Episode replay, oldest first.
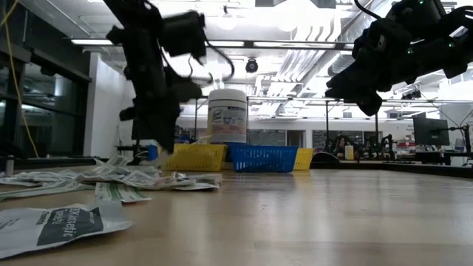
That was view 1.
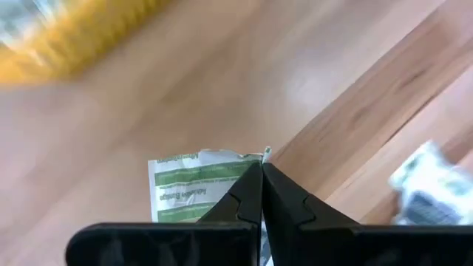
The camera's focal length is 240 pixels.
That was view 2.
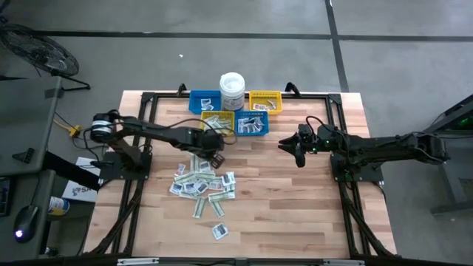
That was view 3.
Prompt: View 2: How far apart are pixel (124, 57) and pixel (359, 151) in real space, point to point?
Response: Around 151 mm

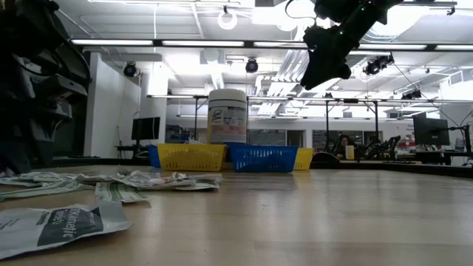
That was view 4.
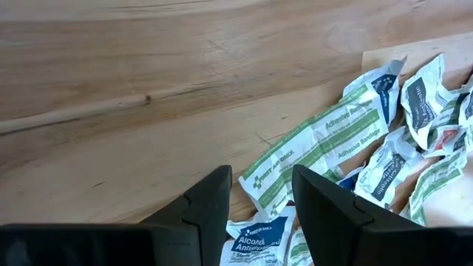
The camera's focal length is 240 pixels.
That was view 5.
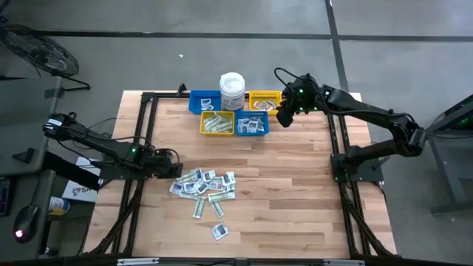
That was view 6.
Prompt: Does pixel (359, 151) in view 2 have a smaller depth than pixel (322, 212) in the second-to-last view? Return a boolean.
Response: False

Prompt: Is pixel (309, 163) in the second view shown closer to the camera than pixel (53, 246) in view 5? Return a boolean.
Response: False

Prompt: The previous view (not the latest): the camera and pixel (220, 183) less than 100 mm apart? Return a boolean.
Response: True

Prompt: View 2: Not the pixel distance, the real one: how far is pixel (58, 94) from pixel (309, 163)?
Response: Around 151 mm

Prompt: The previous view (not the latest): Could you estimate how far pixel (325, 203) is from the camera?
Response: Around 72 mm

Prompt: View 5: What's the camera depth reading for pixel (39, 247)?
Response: Around 35 mm

